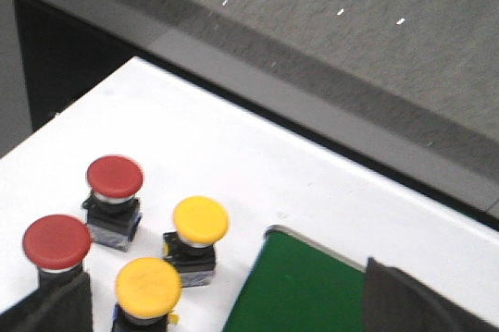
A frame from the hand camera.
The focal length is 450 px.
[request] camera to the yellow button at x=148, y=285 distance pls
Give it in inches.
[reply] 10.3 in
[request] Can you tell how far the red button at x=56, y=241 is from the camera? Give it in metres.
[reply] 0.265 m
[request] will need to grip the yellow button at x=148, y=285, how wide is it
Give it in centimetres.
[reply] 3.7 cm
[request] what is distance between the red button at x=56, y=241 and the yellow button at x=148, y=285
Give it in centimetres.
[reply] 6.0 cm
